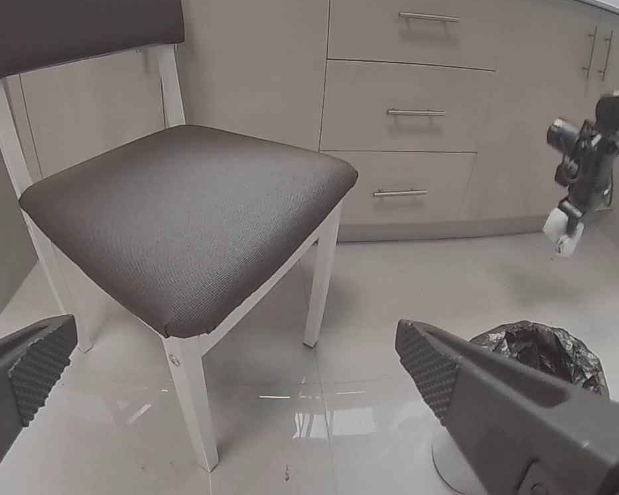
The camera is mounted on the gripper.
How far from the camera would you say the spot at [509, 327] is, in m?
The camera is 0.554 metres from the spot at [509, 327].
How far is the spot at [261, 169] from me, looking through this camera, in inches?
Close to 18.4 inches.
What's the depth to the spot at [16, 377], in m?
The spot at [16, 377] sits about 0.060 metres away.
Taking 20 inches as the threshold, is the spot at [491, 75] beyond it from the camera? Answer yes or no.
yes
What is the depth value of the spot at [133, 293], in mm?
The camera is 279 millimetres from the spot at [133, 293].
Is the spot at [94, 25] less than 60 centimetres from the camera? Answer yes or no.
yes
